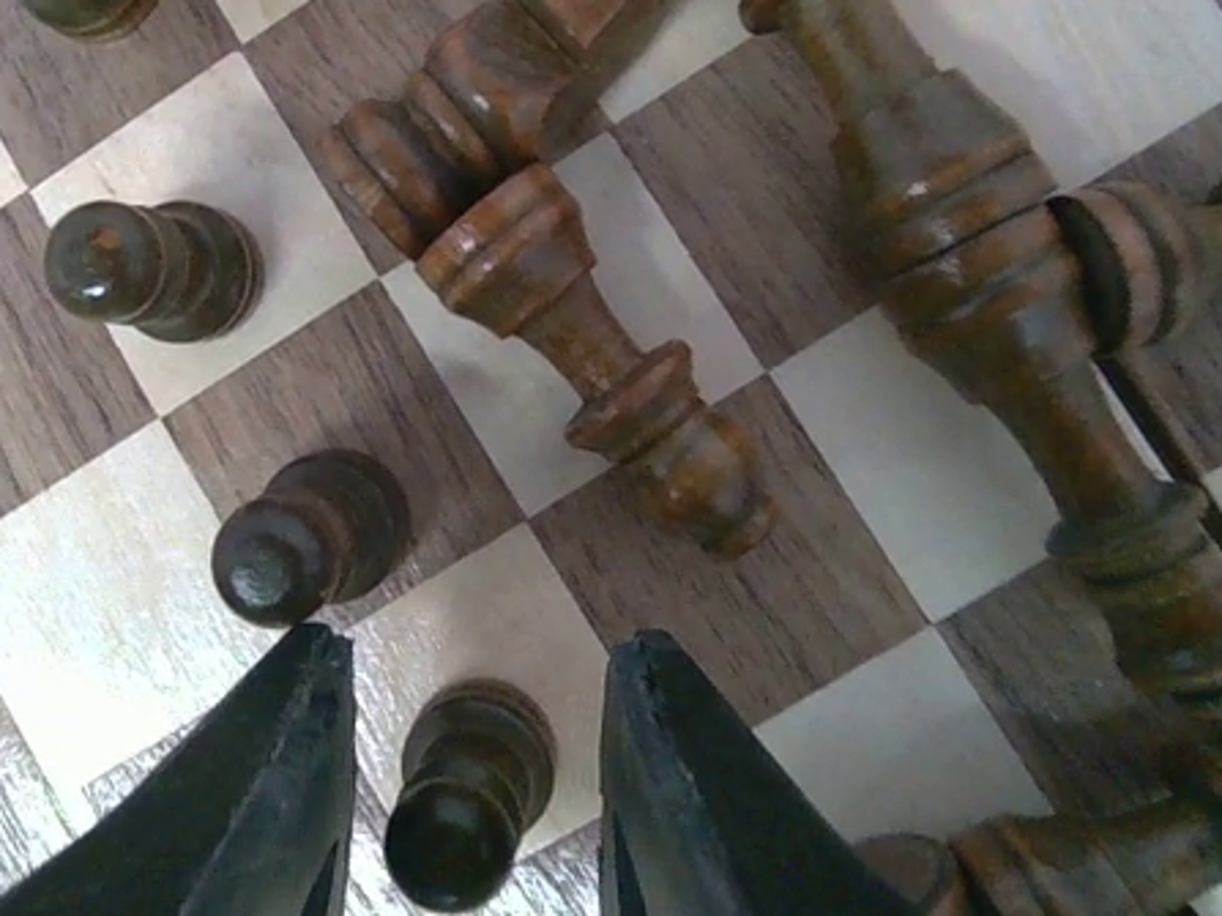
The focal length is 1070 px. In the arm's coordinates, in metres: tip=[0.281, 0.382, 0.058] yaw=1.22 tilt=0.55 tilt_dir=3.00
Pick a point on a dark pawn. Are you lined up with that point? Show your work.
Dark pawn: pixel (321, 540)
Where the gripper would land: (514, 624)
Gap right in the picture ≈ -0.013 m
Gap up in the picture ≈ 0.012 m
Picture right, in the arm's axes = (cos(yaw), sin(yaw)) = (cos(1.22), sin(1.22)) = (0.344, 0.939)
Picture up, in the arm's axes = (-sin(yaw), cos(yaw)) = (-0.939, 0.344)
Move = gap right · picture right + gap up · picture up = -0.013 · (0.344, 0.939) + 0.012 · (-0.939, 0.344) = (-0.016, -0.008) m
Goal = tip + move = (0.281, 0.382) + (-0.016, -0.008) = (0.265, 0.374) m
Distance to move = √((-0.016)² + (-0.008)²) = 0.018 m
Lined up (within 0.02 m)? 0.018 < 0.02, so yes
